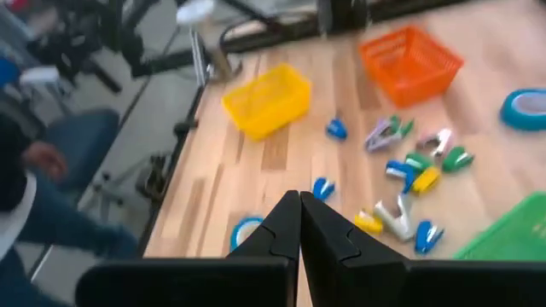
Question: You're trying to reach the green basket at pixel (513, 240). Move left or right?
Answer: I'd say right.

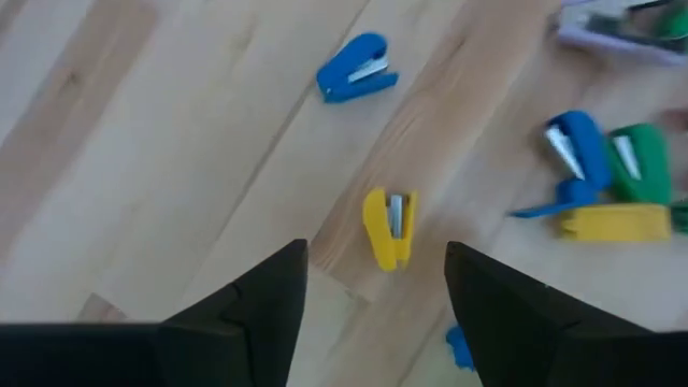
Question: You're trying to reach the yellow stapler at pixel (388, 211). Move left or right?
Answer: I'd say right.

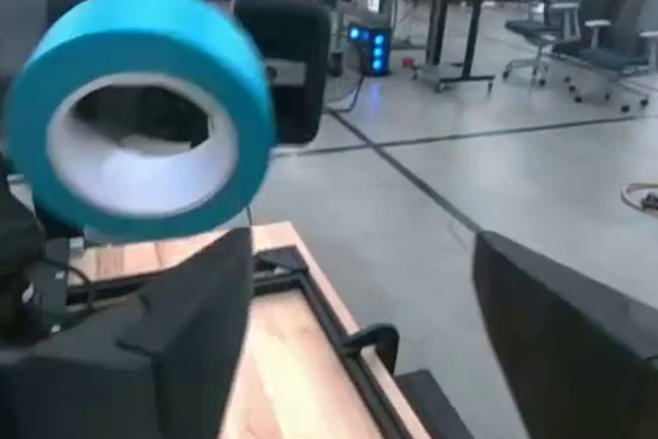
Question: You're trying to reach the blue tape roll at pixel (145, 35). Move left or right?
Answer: I'd say left.

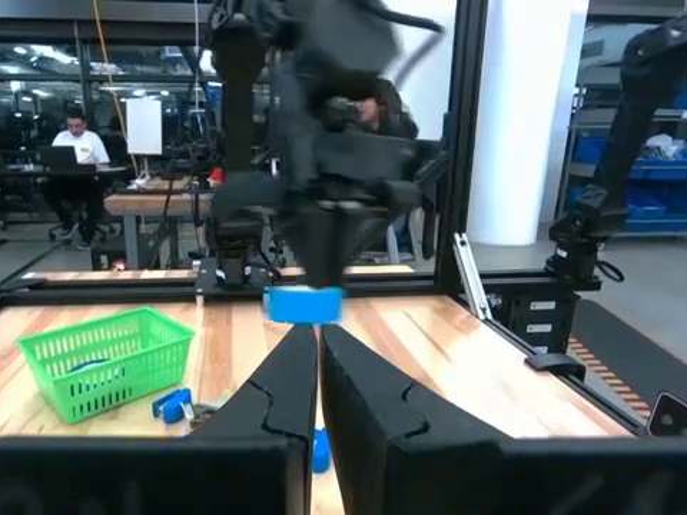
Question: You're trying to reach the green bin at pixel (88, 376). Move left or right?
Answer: I'd say left.

